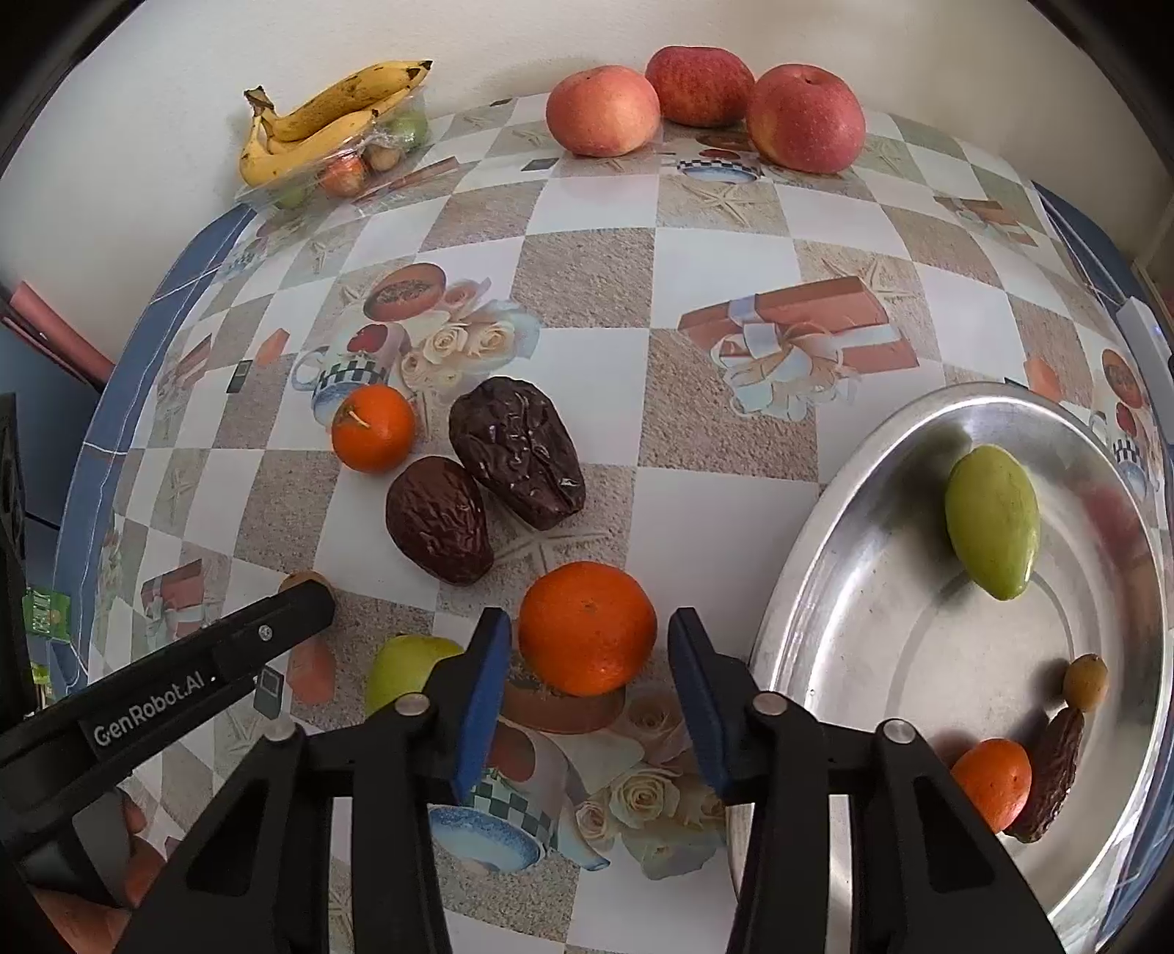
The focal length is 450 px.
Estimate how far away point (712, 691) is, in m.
0.083
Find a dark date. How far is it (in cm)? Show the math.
Pixel: (507, 435)
Edge pixels: (479, 386), (559, 521)
Size in pixels = √((559 − 479)² + (521 − 386)²) = 157 px
Physical size ≈ 5.3 cm
Distance = focal length × physical size ÷ size in pixels = 450 × 5.3 ÷ 157 = 15.2 cm
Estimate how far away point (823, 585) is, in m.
0.118
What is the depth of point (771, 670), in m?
0.102
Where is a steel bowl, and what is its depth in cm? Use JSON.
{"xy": [878, 627], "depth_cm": 12.6}
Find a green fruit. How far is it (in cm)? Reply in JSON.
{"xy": [401, 667], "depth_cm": 11.8}
